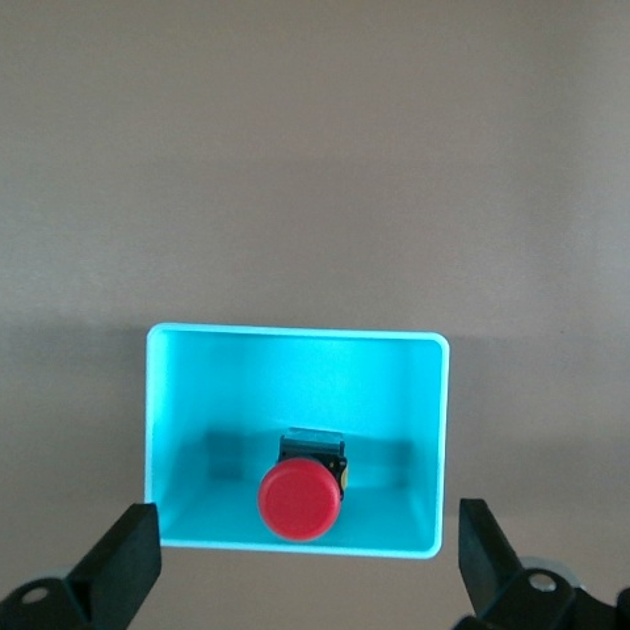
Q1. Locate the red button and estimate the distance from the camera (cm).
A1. 302,498, 23 cm

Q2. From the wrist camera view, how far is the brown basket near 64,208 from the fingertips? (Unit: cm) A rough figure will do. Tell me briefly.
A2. I can't see the brown basket here.

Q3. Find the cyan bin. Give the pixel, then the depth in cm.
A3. 166,433, 25 cm

